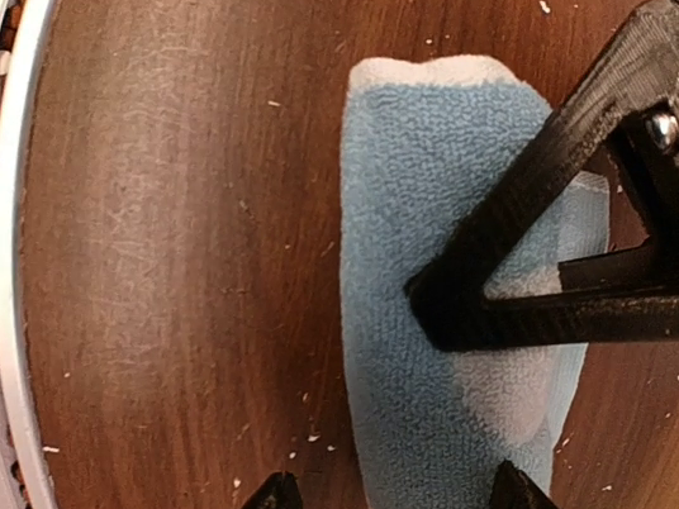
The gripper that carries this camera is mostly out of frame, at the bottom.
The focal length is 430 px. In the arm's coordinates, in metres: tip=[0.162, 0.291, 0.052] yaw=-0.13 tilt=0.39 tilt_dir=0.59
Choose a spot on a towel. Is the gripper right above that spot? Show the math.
Towel: at (433, 131)
Going straight down, the gripper lands at: (398, 494)
Gap right in the image ≈ 0.009 m
Gap up in the image ≈ 0.082 m
Image right, in the arm's axes = (cos(yaw), sin(yaw)) = (cos(-0.13), sin(-0.13)) = (0.992, -0.130)
Image up, in the arm's axes = (-sin(yaw), cos(yaw)) = (0.130, 0.992)
Move = gap right * image right + gap up * image up = 0.009 * (0.992, -0.130) + 0.082 * (0.130, 0.992) = (0.020, 0.080) m
Goal = tip + move = (0.162, 0.291) + (0.020, 0.080) = (0.182, 0.371) m
Length of the move = sqrt(0.020^2 + 0.080^2) = 0.082 m
Lined up (within 0.02 m)? 0.082 >= 0.02, so no
